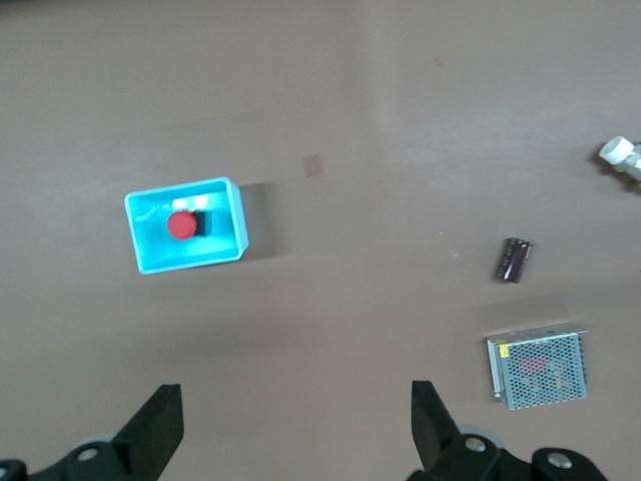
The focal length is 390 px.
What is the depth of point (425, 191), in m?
0.561
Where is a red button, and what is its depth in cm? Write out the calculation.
Position in the image: (181, 222)
Endpoints: (167, 225), (196, 225)
Apparent size = 196 − 167 = 29 px
Physical size ≈ 3.7 cm
Depth = focal length × physical size ÷ apparent size = 390 × 3.7 ÷ 29 = 49.8 cm
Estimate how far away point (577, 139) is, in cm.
54.2
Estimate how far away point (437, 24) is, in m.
0.535
